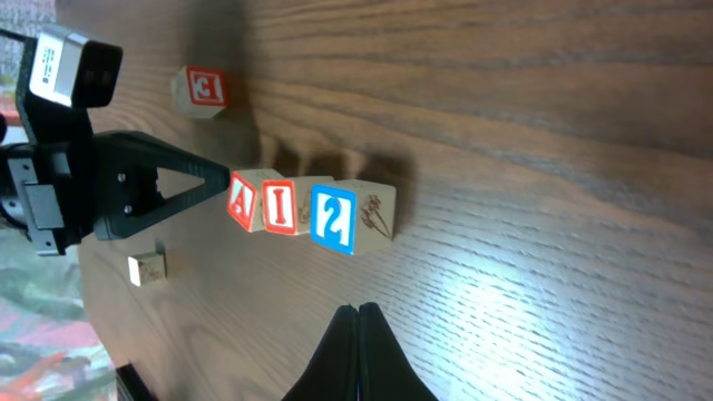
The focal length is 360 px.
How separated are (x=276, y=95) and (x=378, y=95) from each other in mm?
87

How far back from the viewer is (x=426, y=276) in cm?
17.4

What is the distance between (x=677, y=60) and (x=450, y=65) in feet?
0.24

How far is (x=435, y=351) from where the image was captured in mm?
175

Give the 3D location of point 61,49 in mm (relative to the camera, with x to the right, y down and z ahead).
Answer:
(-163, -84, 200)

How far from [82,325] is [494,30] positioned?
1357mm

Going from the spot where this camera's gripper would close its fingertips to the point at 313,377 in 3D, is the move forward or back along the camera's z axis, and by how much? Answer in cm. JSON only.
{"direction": "back", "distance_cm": 3.3}

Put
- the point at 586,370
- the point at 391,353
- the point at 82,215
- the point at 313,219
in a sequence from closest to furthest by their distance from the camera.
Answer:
the point at 391,353 → the point at 586,370 → the point at 313,219 → the point at 82,215

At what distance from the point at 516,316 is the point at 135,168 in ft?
0.78

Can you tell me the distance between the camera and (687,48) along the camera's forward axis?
104 mm

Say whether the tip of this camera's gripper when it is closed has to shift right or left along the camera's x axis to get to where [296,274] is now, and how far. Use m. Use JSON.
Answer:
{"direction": "left", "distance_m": 0.038}

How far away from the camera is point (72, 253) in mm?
1026

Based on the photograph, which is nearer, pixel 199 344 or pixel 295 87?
pixel 295 87

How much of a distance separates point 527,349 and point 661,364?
42 mm

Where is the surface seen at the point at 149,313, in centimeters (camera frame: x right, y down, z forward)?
(-27.5, 15.5, 48.5)

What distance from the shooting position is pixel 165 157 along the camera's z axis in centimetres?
23.3

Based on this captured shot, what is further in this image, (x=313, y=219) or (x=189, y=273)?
(x=189, y=273)

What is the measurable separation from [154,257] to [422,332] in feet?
1.16

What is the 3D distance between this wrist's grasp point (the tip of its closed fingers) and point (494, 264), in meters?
0.08

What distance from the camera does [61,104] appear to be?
0.22 metres

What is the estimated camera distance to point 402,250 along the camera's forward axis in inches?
7.17

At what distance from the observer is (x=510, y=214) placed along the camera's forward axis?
0.14 m

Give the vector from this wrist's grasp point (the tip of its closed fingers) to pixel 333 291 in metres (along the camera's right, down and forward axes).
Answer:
(-0.012, 0.022, 0.127)

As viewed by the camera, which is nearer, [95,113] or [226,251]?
[226,251]

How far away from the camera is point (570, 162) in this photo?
0.418 feet

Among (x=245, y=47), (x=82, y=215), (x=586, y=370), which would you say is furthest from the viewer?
(x=245, y=47)

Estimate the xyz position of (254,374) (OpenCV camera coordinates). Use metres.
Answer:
(-0.083, 0.148, 0.301)
